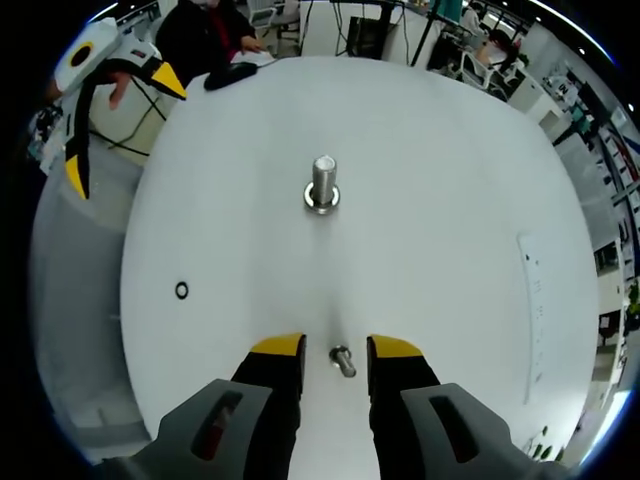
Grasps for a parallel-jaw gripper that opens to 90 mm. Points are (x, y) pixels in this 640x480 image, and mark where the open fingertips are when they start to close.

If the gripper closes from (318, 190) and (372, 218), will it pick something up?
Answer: No

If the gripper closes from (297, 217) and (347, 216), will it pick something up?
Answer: No

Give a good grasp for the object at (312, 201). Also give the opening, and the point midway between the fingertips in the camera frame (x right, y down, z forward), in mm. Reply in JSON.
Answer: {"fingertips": [[293, 174], [355, 196]], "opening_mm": 60, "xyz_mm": [-3, -53, 184]}

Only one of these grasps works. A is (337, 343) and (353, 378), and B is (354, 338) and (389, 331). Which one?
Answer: A

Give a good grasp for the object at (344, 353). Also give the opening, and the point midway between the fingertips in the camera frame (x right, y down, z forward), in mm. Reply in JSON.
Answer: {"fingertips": [[333, 337], [355, 383]], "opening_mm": 45, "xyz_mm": [14, 94, 152]}

